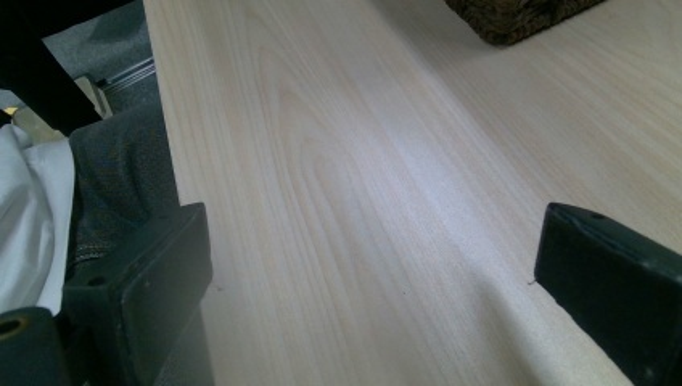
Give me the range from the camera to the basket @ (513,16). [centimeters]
16.4

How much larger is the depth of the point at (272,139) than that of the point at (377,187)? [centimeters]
2.4

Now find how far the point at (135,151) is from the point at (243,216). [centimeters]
18.3

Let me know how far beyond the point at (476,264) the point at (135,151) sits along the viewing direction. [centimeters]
15.6

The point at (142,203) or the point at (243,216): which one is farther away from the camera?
point at (142,203)

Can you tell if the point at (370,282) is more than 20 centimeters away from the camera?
no

